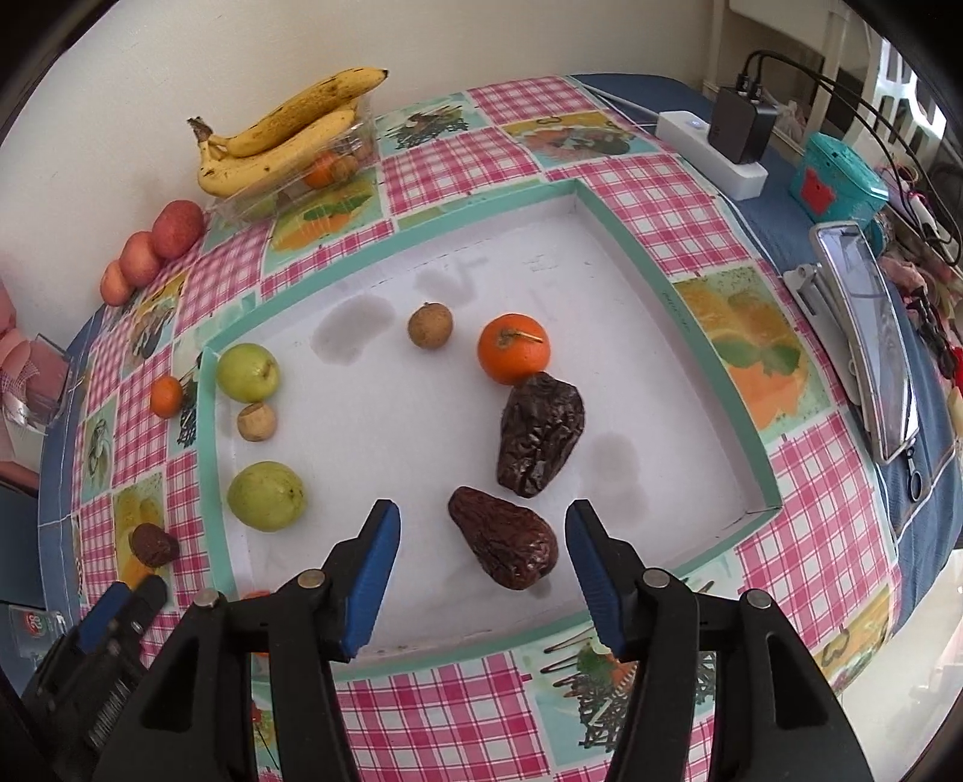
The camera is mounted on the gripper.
Q1. Which way, left or right, should the green fruit seen at (265,495) be dragged across the image to reach the wrinkled date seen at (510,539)?
A1. right

Q2. Judging by the photo, is the white tray seen at (376,416) more to the left or more to the right than the white power strip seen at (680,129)?
A2. left

Q3. Is a gripper opening of 2 centimeters wide enough to fit around the wrinkled date? Return a boolean.
A3. False

Q4. If someone slid the white power strip over to the wrinkled date, would it travel up or down in the frame?
A4. down

Q5. Does the wrinkled date lie farther from the camera than the white power strip, or closer to it?
A5. closer

